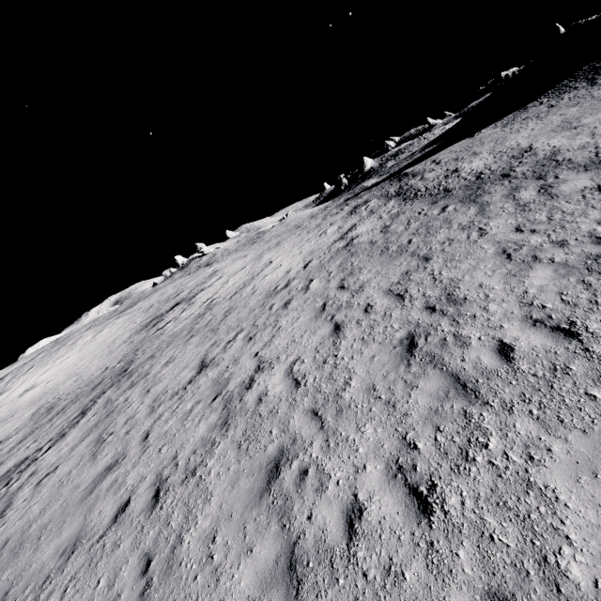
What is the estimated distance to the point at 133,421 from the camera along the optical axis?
411 inches

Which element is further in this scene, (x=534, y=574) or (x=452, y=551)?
(x=452, y=551)

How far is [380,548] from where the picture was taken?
13.6 ft

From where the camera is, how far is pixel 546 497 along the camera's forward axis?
3789mm

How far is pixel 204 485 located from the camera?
21.5 feet

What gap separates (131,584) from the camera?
213 inches

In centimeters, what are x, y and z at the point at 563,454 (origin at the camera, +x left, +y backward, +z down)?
(-357, -407, 208)

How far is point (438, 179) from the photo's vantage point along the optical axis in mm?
18234

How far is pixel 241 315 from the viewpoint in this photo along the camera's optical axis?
14273mm

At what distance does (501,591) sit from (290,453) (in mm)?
3781

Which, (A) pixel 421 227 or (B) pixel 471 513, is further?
(A) pixel 421 227

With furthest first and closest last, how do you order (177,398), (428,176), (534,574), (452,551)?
(428,176)
(177,398)
(452,551)
(534,574)

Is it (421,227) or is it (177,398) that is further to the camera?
(421,227)

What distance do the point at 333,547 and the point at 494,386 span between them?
3756 mm

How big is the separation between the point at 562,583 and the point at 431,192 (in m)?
16.8

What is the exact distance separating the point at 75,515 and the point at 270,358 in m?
6.36

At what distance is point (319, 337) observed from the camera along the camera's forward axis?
9.43m

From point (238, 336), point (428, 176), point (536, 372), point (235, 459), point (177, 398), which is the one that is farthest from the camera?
point (428, 176)

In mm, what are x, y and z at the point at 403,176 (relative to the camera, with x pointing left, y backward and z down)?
(-8662, -25312, -10481)

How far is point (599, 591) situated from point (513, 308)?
193 inches

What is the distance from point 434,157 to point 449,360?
79.6 ft

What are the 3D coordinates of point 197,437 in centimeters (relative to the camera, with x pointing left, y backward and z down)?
(276, -808, 367)

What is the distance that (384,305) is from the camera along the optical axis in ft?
30.3
